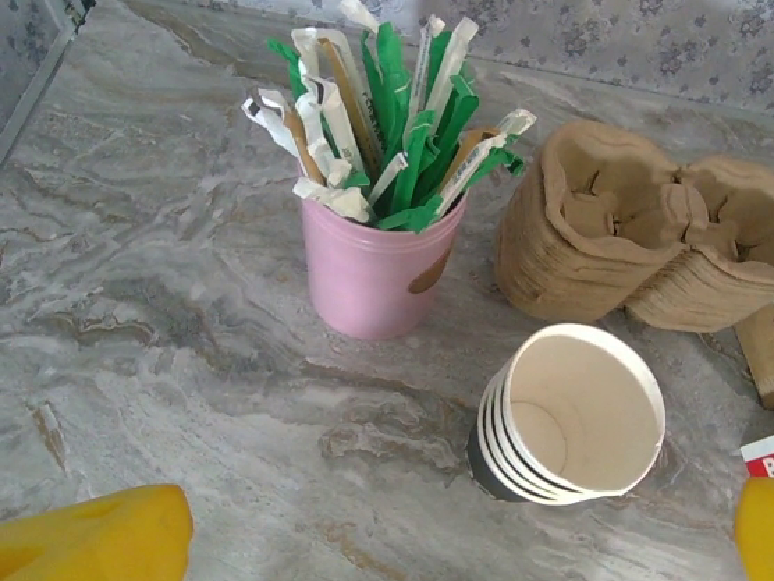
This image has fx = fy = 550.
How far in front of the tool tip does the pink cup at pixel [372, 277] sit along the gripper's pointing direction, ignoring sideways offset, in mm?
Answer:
About 258 mm
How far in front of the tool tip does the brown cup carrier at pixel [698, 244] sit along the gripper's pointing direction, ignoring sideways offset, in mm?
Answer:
About 286 mm
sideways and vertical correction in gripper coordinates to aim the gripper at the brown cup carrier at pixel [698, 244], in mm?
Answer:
Right: 163 mm, then down: 50 mm
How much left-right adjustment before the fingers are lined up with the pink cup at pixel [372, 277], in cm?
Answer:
Left: 5.6 cm
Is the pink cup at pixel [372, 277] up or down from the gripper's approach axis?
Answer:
Down
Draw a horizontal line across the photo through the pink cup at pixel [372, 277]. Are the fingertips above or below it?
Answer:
Below
